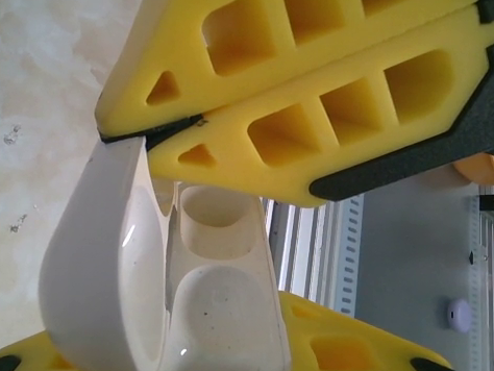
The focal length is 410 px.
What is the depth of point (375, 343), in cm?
6.6
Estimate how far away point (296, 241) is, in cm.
40.2
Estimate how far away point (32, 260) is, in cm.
24.7
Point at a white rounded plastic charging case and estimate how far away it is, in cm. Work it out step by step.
Pixel: (195, 334)
Opposite edges: (58, 228), (286, 339)
Apparent span = √((286 − 58)² + (339 − 228)²) = 254 px
True span ≈ 3.9 cm
Distance = focal length × true span ÷ apparent span = 410 × 3.9 ÷ 254 = 6.3 cm
